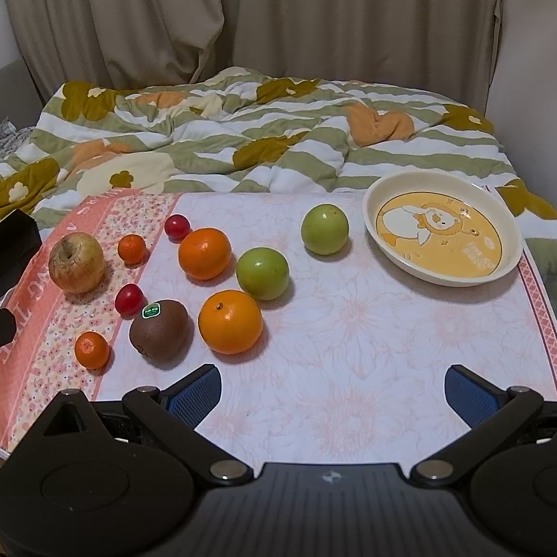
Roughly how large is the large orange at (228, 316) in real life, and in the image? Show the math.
Actual span ~ 5.5 cm
Opposite edges: (222, 291), (238, 353)
Span in pixels = sqrt((238 - 222)**2 + (353 - 291)**2) = 64 px
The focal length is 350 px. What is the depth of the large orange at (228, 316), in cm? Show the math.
Depth = focal length * actual span / span in pixels = 350 * 5.5 / 64 = 30.1 cm
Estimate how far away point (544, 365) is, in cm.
30.5
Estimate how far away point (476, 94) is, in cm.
124.6
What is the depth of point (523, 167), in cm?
104.7
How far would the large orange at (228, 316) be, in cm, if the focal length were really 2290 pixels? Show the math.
Depth = focal length * actual span / span in pixels = 2290 * 5.5 / 64 = 196.8 cm
